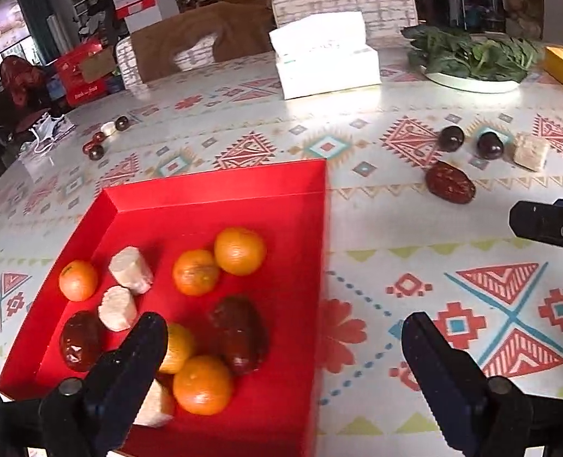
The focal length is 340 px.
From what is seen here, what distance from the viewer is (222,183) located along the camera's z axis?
0.296 m

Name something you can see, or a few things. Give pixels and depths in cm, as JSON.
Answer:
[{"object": "pale chunk", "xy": [156, 404], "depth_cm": 15.9}, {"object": "red tray", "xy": [233, 205], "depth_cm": 30.2}]

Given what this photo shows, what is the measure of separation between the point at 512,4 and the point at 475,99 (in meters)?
3.582

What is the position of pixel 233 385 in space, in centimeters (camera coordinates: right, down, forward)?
(-2.9, 9.4, 18.4)

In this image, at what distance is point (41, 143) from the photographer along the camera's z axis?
62.8 cm

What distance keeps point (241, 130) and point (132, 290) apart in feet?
0.832

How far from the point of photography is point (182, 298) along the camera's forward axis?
9.40 inches

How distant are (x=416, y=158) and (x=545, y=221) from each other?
0.191 m

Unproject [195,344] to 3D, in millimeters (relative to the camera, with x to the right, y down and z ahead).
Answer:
(-52, 70, 190)

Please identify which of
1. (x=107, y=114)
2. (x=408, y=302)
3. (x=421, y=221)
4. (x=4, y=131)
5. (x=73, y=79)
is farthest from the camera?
(x=4, y=131)

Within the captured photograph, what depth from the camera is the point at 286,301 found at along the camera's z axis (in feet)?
0.721

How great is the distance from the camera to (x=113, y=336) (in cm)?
22.4

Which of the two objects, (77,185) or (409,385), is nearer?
(409,385)

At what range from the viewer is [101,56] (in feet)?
7.247

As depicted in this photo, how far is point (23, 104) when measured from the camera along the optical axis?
2.527 meters

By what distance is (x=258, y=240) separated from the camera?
230 millimetres

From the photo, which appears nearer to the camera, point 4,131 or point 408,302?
point 408,302

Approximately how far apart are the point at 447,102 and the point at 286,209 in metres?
0.265
